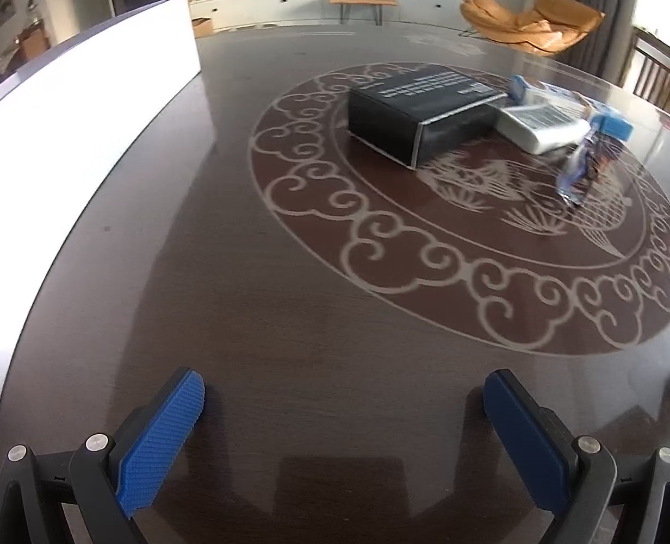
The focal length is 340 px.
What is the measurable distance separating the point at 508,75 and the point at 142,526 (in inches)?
19.02

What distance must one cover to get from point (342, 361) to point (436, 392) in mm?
36

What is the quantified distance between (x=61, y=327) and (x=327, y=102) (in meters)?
0.24

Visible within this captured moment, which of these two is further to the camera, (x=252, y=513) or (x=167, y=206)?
(x=167, y=206)

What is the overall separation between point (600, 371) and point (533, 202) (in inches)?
4.11

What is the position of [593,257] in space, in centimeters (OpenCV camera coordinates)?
(14.2, -0.9, 14.5)

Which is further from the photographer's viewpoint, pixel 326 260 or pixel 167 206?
pixel 167 206

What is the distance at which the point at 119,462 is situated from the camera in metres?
0.06

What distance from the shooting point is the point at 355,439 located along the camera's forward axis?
0.10 m

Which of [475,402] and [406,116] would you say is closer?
[475,402]

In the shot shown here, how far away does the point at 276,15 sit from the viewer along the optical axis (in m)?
2.11

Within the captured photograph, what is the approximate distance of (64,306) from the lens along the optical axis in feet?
0.45

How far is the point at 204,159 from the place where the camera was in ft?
0.67

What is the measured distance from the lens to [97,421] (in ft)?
0.34

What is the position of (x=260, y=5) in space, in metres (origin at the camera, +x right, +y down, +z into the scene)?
(-0.614, -2.167, 2.040)

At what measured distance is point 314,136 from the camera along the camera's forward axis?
21.2 cm

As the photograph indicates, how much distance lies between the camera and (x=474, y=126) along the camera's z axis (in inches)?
7.63
